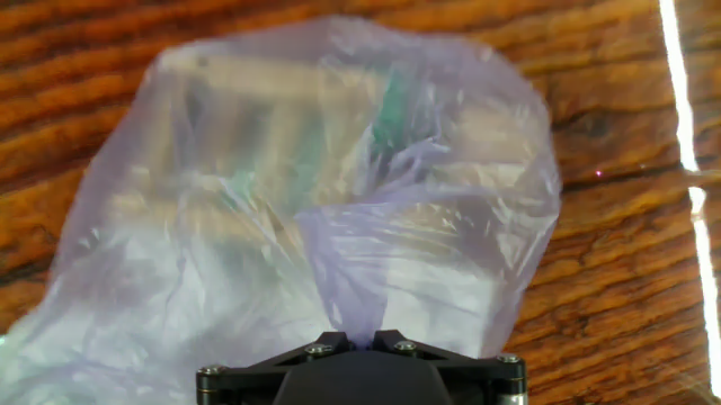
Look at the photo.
the surface at (453,35) depth estimate ... 424 mm.
lens-to-surface at (488,26) distance ... 427 mm.
the surface at (701,158) camera depth ... 469 mm.
